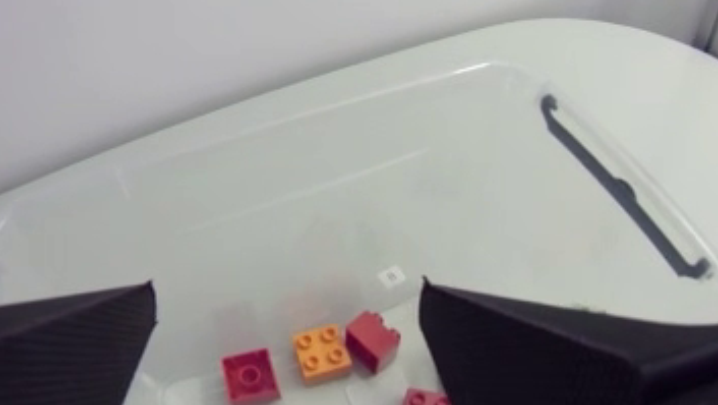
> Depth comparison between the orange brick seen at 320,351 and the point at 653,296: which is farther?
I think the point at 653,296.
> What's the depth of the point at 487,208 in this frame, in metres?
The camera is 0.296 m from the point at 487,208.
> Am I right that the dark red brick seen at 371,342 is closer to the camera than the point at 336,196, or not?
no
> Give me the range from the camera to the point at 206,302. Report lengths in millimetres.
Somewhere near 243 mm.
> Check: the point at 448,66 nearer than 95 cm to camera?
yes
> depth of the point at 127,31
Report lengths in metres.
The camera is 0.379 m from the point at 127,31.
